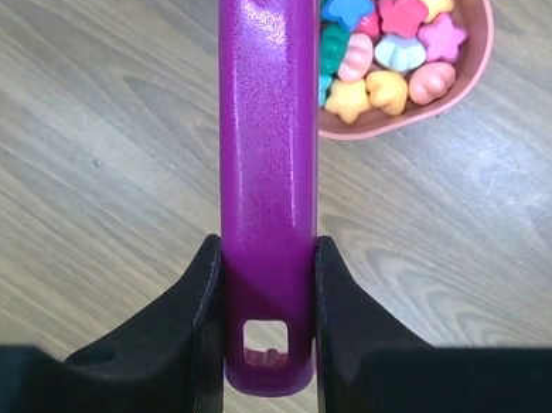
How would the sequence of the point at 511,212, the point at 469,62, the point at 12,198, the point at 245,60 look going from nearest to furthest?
the point at 245,60
the point at 469,62
the point at 511,212
the point at 12,198

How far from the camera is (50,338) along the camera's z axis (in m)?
0.320

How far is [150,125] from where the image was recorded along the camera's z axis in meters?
0.294

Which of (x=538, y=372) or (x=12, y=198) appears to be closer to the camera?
(x=538, y=372)

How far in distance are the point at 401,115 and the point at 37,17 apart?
19.5cm

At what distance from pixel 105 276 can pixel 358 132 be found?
16.1 centimetres

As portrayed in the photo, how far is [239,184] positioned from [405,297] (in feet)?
0.684

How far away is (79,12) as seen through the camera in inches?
11.28

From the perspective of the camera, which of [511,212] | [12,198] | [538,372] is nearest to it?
[538,372]

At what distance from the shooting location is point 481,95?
27.8 centimetres

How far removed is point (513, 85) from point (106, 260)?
23.5 cm

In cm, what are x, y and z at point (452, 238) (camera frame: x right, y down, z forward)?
(9.3, 1.7, 29.2)

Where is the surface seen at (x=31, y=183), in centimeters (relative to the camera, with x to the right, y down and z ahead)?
(-13.2, -1.3, 30.5)

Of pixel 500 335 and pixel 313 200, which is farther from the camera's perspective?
pixel 500 335

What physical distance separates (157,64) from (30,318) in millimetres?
160

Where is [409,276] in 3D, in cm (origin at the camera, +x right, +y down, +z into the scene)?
(7.2, 3.7, 29.8)

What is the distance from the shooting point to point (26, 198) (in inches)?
12.08

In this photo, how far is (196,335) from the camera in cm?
8.6

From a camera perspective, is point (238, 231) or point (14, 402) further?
point (238, 231)

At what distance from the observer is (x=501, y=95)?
277 millimetres

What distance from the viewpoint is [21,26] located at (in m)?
0.290

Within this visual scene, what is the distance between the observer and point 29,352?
0.036 metres

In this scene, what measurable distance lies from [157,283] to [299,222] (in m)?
0.210
